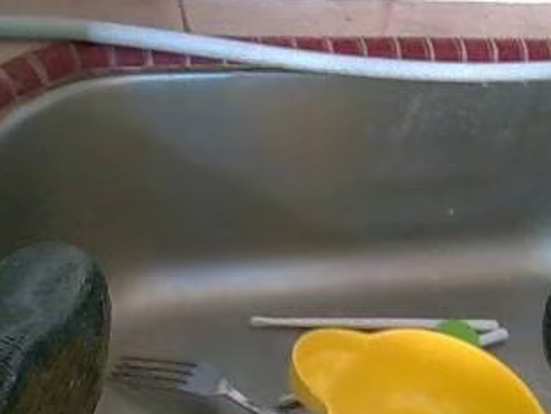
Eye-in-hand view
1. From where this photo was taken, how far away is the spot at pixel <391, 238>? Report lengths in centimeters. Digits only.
44.1
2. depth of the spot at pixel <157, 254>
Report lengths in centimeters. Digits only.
39.9
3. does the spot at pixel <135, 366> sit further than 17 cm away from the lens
Yes.
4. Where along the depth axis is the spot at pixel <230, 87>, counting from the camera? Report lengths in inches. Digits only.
14.4
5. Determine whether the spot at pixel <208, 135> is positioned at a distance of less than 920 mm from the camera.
Yes.
